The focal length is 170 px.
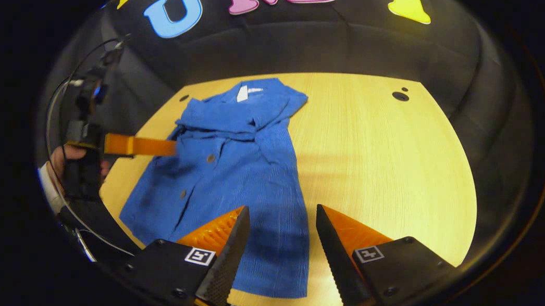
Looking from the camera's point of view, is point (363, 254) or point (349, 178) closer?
point (363, 254)

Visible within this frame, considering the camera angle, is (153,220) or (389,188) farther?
(153,220)

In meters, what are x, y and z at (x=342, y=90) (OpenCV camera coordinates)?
(0.207, -0.210, 0.437)

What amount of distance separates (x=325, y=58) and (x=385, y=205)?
0.540m

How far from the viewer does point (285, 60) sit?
0.527 m

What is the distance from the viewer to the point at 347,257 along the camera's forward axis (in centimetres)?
6.8

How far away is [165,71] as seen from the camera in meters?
0.677

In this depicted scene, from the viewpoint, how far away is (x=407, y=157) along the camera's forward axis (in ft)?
0.818

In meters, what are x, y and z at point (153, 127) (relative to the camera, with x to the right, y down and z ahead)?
(-0.512, -0.117, 0.580)

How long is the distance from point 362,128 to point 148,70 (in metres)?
1.090

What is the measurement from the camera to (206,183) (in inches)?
11.87

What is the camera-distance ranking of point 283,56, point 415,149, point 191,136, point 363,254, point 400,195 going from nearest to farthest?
point 363,254 < point 400,195 < point 415,149 < point 191,136 < point 283,56

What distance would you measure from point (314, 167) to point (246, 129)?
0.168 metres

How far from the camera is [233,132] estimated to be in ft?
1.171

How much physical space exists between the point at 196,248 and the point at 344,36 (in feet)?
2.038

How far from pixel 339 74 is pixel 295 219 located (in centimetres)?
55.5

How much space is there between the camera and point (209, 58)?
0.580 metres

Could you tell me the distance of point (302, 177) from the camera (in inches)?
11.26

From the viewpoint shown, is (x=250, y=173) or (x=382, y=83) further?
(x=382, y=83)

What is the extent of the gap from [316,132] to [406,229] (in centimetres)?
28.0

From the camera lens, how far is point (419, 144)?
256 mm

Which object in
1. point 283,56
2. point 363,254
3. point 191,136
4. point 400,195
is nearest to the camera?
point 363,254

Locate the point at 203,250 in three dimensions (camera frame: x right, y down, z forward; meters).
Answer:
(-0.039, 0.061, 0.072)
